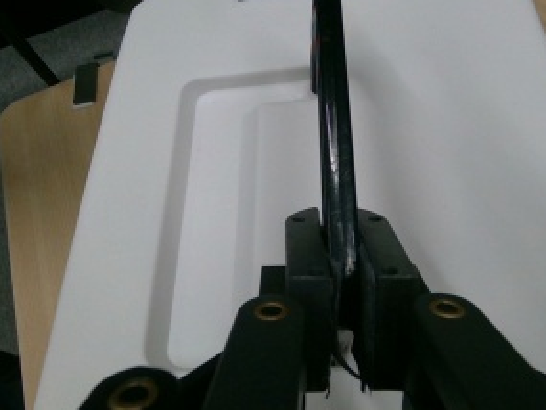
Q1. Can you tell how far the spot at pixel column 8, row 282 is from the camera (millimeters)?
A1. About 1119 millimeters.

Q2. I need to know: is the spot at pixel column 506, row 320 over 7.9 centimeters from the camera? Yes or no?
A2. Yes.

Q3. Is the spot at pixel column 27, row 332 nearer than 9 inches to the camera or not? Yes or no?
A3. No.

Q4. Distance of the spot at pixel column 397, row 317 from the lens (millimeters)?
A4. About 72 millimeters.

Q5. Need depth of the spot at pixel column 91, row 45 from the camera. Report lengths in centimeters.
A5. About 141.3 centimeters.

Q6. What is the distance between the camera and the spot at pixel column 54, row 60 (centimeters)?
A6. About 141.9 centimeters.

